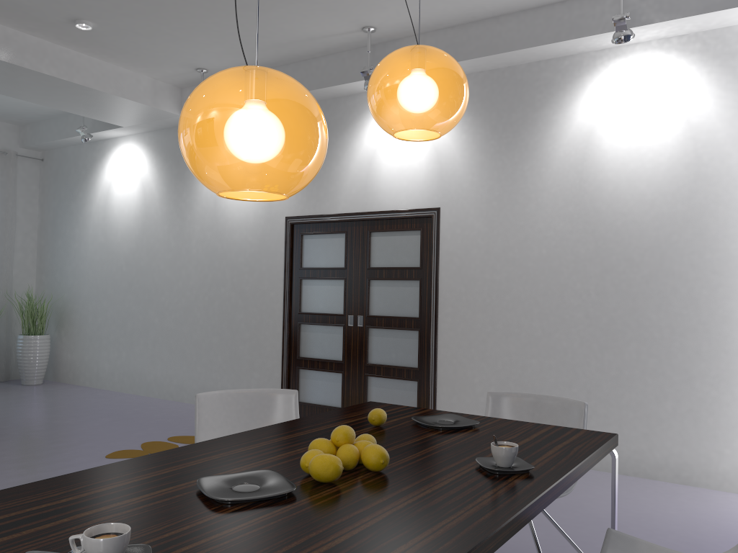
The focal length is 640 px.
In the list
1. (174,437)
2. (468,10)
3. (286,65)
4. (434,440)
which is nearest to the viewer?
(434,440)

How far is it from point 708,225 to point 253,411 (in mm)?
3370

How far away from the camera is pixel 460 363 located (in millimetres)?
5438

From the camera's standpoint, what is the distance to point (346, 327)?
6.12m

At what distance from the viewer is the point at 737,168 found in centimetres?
437

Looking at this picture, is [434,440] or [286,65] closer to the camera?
[434,440]

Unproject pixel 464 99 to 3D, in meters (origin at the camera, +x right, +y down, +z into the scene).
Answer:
(0.32, -0.60, 2.17)

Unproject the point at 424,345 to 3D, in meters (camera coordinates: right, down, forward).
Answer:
(0.49, 0.62, 5.66)

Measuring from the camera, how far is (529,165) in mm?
5167

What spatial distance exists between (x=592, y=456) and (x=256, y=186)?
1424 mm

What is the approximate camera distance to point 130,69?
6445 mm

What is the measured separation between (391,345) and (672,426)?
94.1 inches

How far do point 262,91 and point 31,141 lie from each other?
8.57 meters

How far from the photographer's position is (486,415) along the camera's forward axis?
3280mm

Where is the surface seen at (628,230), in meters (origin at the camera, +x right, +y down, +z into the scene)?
(1.92, -0.34, 4.74)

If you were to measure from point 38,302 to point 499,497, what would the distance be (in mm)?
8859

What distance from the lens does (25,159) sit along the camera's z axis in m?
8.90

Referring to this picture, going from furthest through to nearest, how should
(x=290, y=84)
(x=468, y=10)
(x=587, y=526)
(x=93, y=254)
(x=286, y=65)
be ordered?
(x=93, y=254), (x=286, y=65), (x=468, y=10), (x=587, y=526), (x=290, y=84)

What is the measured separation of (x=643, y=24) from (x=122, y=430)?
5.38m

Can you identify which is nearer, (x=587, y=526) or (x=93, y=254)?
(x=587, y=526)

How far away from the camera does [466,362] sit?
541 centimetres

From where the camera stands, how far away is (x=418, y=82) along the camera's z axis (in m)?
2.08

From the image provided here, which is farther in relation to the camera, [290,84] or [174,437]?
[174,437]
